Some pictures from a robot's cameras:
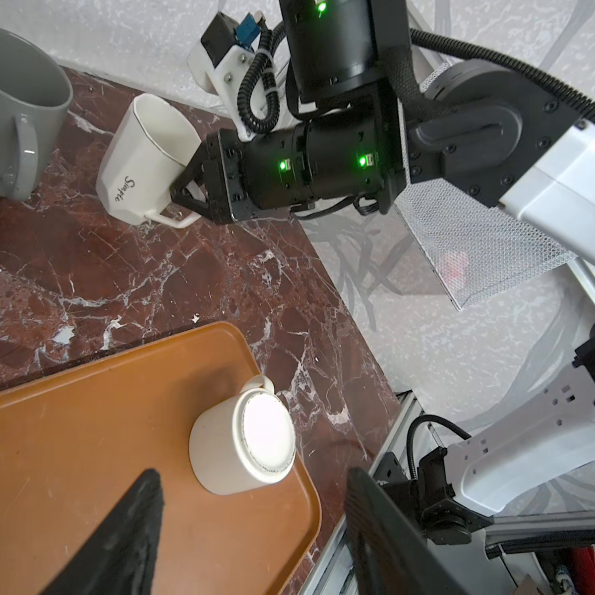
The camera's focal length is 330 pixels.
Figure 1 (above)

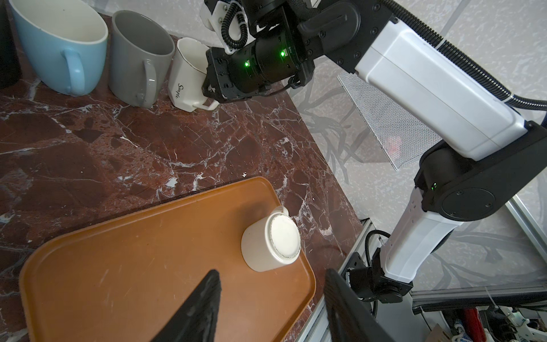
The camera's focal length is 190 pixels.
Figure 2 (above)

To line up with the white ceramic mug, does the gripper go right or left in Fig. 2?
Left.
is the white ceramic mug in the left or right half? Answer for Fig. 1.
Left.
